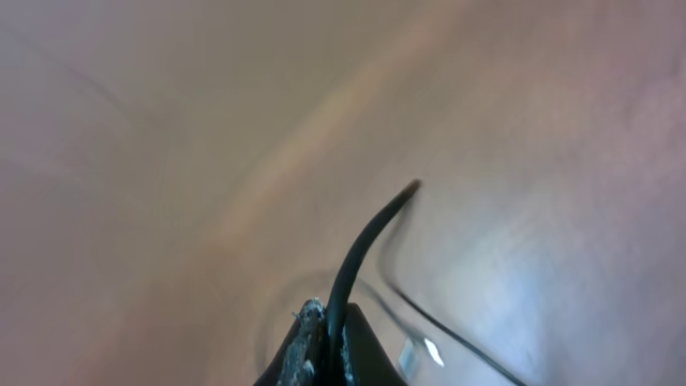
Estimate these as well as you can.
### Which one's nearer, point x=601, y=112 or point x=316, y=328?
point x=316, y=328

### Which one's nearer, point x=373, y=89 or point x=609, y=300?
point x=609, y=300

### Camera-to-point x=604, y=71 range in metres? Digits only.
0.396

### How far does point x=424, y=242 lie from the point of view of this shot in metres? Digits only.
0.426

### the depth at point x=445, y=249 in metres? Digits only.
0.411

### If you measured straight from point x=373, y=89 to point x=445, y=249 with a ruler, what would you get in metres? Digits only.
0.297

